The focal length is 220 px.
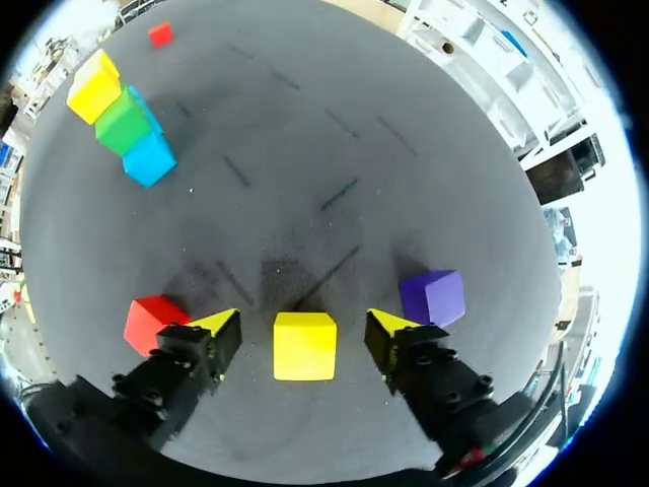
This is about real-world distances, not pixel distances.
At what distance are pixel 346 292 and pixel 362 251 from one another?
0.091 feet

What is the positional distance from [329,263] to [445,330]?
0.108 m

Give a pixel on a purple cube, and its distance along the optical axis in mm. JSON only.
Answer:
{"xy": [433, 296], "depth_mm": 100}

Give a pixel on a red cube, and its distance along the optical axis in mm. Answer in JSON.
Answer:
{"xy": [153, 323], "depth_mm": 85}

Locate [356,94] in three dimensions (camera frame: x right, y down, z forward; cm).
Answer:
(3.9, -12.1, 15.2)

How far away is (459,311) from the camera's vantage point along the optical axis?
0.100 meters

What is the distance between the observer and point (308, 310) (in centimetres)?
12.3

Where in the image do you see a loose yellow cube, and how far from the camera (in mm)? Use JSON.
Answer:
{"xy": [305, 348], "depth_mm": 91}

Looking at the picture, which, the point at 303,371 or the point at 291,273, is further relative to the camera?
the point at 291,273

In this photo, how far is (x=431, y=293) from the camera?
0.101 meters

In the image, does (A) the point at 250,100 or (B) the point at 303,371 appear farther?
(A) the point at 250,100

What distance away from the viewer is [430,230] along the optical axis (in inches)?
5.45

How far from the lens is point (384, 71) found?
0.161 m

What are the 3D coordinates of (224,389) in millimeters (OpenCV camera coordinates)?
(-58, 104, 110)

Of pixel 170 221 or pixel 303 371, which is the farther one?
pixel 170 221

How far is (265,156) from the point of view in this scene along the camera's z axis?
0.445 ft

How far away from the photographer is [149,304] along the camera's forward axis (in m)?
0.094

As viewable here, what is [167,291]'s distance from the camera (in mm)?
116

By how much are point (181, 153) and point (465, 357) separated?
0.285 meters

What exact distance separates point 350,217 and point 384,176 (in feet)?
0.137
